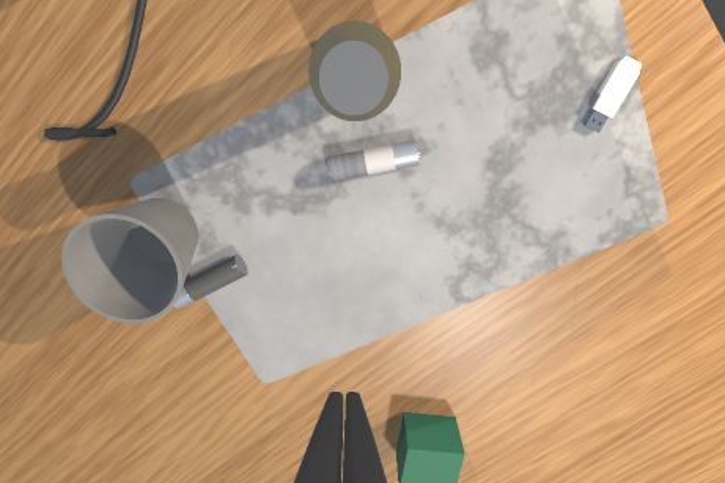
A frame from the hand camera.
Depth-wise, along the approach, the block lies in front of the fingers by 0.22 meters.
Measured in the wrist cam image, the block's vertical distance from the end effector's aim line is 0.23 meters down.
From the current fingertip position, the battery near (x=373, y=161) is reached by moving 0.01 meters right, 0.01 meters up and 0.26 meters forward.
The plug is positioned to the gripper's right.
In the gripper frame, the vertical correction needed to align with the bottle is 0.08 meters up.
